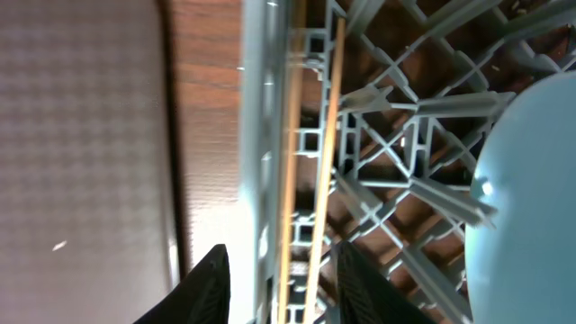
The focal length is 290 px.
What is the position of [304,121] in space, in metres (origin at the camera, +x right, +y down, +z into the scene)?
(0.014, -0.029, 0.214)

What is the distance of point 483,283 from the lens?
124 mm

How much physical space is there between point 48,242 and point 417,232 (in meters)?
0.295

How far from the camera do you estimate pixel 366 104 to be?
199 mm

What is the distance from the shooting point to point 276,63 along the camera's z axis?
16.3 centimetres

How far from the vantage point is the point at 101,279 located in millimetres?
237

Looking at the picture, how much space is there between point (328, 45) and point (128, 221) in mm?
202

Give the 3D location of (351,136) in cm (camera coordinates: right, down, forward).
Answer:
(4.7, -1.7, 20.8)

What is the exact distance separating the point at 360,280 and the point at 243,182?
0.067 meters

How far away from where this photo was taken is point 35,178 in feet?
0.747

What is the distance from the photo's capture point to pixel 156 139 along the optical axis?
220 millimetres

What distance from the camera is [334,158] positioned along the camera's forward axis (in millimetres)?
213

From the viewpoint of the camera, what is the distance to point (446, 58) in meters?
0.204

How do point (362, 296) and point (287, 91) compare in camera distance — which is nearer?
point (362, 296)

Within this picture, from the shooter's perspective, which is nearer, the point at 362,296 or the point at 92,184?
the point at 362,296

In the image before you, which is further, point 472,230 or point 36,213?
point 36,213

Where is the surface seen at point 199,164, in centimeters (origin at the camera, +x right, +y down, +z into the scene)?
(-6.6, 0.3, 22.4)

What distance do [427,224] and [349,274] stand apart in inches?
6.74

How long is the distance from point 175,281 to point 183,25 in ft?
0.649

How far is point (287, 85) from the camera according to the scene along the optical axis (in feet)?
0.661

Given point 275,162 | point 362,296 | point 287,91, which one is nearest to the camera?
point 362,296

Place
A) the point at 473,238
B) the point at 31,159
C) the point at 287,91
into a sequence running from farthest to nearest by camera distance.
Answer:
1. the point at 31,159
2. the point at 287,91
3. the point at 473,238

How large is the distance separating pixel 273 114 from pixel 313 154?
0.061 metres
